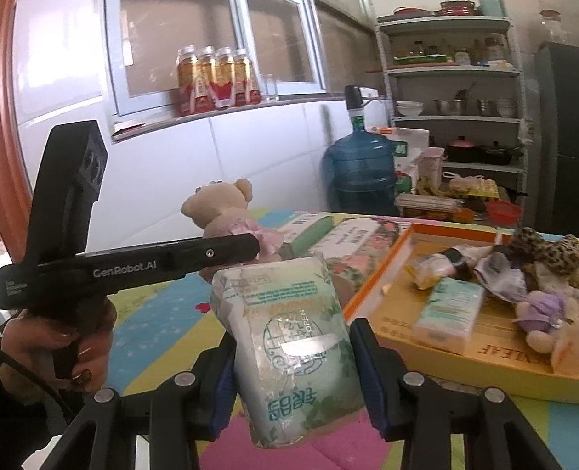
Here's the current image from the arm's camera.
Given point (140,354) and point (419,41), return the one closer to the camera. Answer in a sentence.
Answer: Comparing how far point (140,354) and point (419,41) are from the camera, the nearer is point (140,354).
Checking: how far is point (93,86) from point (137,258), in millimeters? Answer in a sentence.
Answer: A straight line from point (93,86) to point (137,258) would be 524 mm long.
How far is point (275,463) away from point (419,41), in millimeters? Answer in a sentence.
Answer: distance from point (275,463) to point (419,41) is roughly 2505 mm
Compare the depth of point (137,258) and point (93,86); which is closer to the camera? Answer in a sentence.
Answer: Between point (137,258) and point (93,86), the one more in the foreground is point (137,258).
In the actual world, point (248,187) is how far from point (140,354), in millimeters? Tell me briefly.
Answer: Straight-line distance, point (248,187) to point (140,354): 243 mm.
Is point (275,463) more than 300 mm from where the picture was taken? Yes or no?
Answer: no
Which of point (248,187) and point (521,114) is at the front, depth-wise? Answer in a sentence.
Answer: Depth-wise, of point (248,187) and point (521,114), the nearer is point (248,187).
